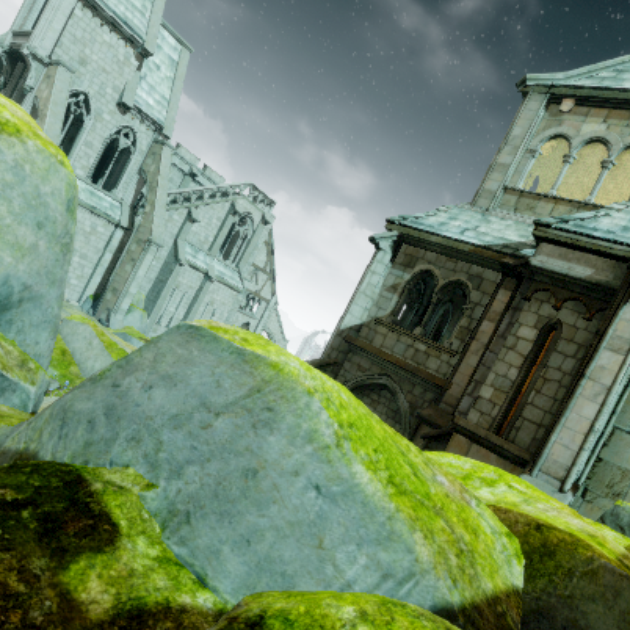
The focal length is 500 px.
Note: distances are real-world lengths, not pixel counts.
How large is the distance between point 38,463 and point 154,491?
47 centimetres

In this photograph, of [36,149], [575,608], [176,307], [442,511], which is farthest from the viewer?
[176,307]

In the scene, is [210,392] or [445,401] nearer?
[210,392]

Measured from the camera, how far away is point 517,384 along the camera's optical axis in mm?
9715

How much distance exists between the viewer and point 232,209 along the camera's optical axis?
39639 millimetres

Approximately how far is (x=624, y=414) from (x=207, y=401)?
871cm

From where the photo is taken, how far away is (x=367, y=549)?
6.11 feet

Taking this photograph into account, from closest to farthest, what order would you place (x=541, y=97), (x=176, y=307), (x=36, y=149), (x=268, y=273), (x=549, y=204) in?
(x=36, y=149), (x=549, y=204), (x=541, y=97), (x=176, y=307), (x=268, y=273)

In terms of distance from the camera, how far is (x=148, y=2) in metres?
31.0

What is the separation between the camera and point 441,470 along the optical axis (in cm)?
266

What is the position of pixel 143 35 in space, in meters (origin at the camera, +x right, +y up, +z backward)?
(-9.97, 16.08, -30.25)

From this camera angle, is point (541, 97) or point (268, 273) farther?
point (268, 273)

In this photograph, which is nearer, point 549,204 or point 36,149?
point 36,149

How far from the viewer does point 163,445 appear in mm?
2175

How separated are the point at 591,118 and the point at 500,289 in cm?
580

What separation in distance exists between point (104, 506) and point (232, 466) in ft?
1.66

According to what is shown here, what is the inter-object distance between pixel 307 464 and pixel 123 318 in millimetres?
30285

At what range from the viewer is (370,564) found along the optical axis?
1838 millimetres

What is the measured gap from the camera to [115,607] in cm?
150

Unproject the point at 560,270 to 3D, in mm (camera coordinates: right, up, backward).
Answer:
(4733, 823, -9751)

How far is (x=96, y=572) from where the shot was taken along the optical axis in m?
1.58

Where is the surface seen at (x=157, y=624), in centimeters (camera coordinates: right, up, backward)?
(-49, -97, -151)

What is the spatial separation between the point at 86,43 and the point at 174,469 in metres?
33.0
